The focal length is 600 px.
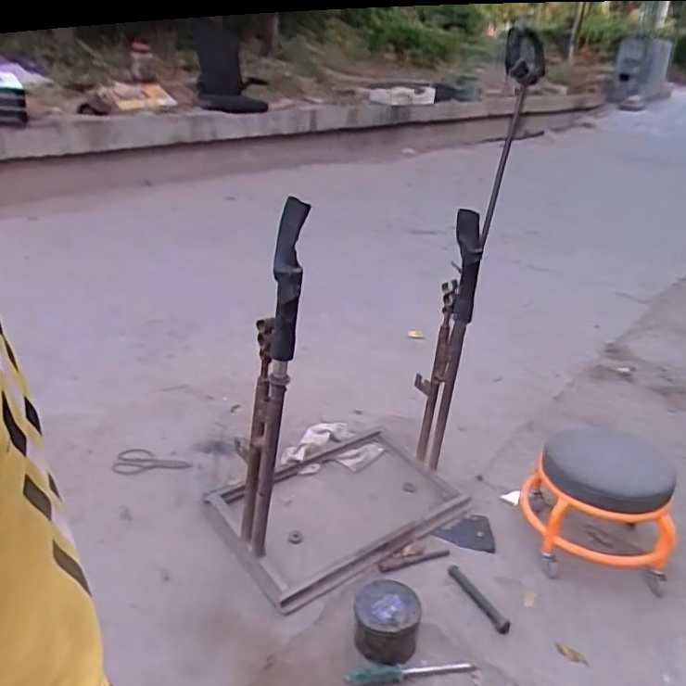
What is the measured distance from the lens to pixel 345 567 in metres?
1.241

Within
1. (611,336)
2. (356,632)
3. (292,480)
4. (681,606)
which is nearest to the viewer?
(356,632)

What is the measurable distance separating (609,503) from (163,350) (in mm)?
1394

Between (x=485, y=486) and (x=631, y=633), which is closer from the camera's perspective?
(x=631, y=633)

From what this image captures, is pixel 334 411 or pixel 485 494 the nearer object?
pixel 485 494

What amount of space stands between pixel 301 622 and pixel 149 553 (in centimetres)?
35.9

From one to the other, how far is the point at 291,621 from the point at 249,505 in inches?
9.07

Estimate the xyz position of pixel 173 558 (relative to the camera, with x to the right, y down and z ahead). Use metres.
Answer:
(-0.353, 0.449, 1.256)

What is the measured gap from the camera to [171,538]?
1.307 m

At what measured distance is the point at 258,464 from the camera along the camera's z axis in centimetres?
115.5

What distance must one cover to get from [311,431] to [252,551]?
0.407 m

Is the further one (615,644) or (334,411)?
(334,411)

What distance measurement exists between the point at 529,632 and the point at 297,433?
2.526 feet

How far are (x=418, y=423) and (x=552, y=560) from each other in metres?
0.512

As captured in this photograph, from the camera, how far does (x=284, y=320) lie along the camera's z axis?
3.286 feet

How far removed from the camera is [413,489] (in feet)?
4.862

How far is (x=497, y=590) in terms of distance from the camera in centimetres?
124.0

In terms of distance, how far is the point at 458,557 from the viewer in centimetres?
131.4

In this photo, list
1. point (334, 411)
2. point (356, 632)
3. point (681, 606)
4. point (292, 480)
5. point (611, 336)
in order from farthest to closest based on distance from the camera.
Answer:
point (611, 336) → point (334, 411) → point (292, 480) → point (681, 606) → point (356, 632)

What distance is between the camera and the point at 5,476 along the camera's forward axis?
0.262 metres

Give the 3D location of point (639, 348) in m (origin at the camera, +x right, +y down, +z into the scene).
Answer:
(1.097, 0.019, 2.231)

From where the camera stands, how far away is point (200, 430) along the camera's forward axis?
1654 millimetres

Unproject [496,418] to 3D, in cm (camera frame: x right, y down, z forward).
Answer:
(46.5, 22.9, 182.7)
